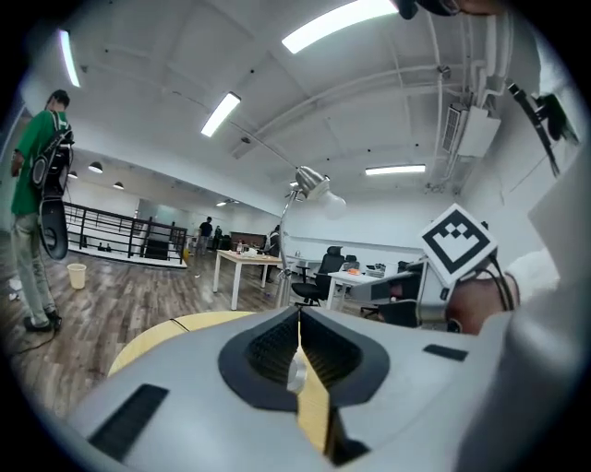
Checking: how far is the spot at x=261, y=188 from my camera right now? Answer in a sentence.
Answer: The spot at x=261, y=188 lies at roughly 4.52 m from the camera.
Checking: how far is the spot at x=255, y=230 from my camera right now? Answer in a sentence.
Answer: The spot at x=255, y=230 lies at roughly 5.82 m from the camera.
Checking: how far is the spot at x=375, y=152 from my camera right now? Answer in a sentence.
Answer: The spot at x=375, y=152 lies at roughly 2.65 m from the camera.
